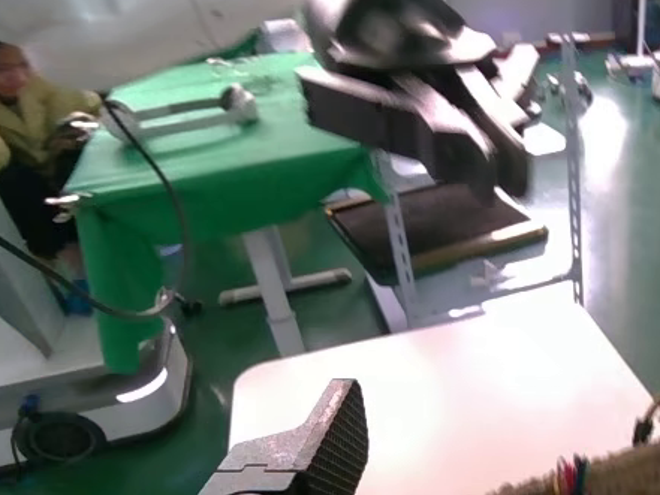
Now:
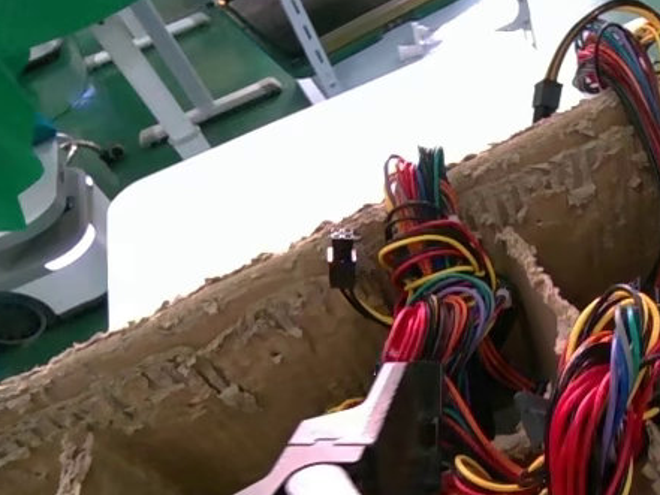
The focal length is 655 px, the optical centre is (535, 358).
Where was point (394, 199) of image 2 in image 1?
[560, 485]
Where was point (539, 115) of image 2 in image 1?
[637, 440]
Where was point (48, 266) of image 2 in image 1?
[119, 398]
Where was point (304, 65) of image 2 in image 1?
[391, 277]
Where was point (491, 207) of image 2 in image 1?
[604, 492]
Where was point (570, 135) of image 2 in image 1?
[656, 457]
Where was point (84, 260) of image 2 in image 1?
[151, 398]
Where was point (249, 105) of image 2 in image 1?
[320, 287]
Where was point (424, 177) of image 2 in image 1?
[576, 474]
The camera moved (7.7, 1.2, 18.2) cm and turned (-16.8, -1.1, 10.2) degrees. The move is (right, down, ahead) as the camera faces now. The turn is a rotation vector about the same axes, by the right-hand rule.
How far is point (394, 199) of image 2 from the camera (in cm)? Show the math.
Same point in image 1: (560, 485)
Lens distortion: small
With the camera's turn undone = (560, 485) rotated by (16.8, 1.1, -10.2) degrees = (577, 285)
Disparity in x = 577 - 394 = 183 px
Pixels from centre = 577 - 535 = 42 px
Depth = (focal length * move right - pixels from centre * move ahead) / disparity = (655 * 7.7 - 42 * 18.2) / 183 = (5043.5 - 764.4) / 183 = 4279.1 / 183 = 23.4 cm
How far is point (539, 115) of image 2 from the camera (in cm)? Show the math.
Same point in image 1: (637, 440)
Lens distortion: small
With the camera's turn undone = (637, 440) rotated by (16.8, 1.1, -10.2) degrees = (647, 226)
Disparity in y = 226 - 115 = 111 px
Pixels from centre = 226 - 358 = -132 px
Depth = (focal length * move down - pixels from centre * move ahead) / disparity = (655 * 1.2 - (-132) * 18.2) / 111 = (786 - (-2402.4)) / 111 = 3188.4 / 111 = 28.7 cm
